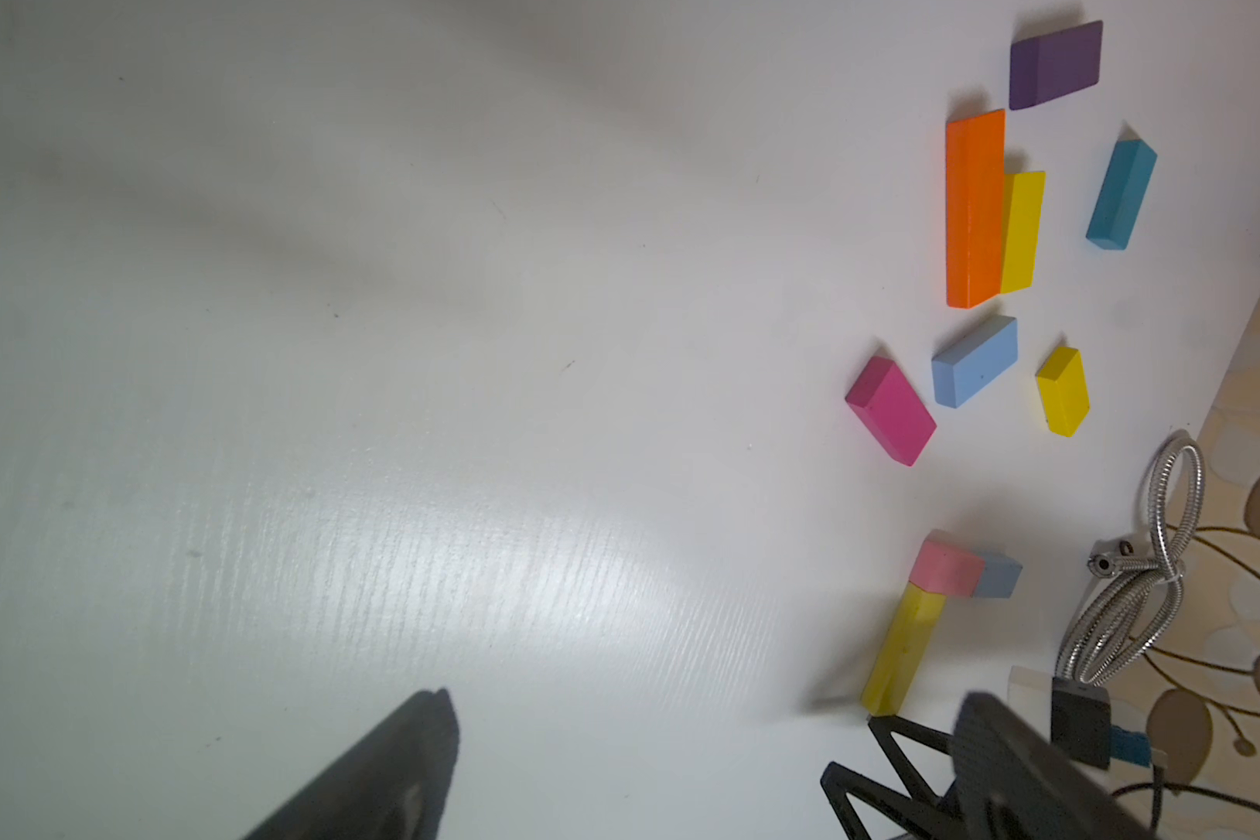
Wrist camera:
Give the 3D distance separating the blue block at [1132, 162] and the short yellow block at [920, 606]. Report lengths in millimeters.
~304 mm.
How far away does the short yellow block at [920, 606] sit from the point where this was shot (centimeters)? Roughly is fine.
~35 cm.
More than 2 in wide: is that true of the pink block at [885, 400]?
No.
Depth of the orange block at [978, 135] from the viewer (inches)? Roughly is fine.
~10 in.
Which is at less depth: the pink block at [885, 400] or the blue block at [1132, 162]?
The pink block.
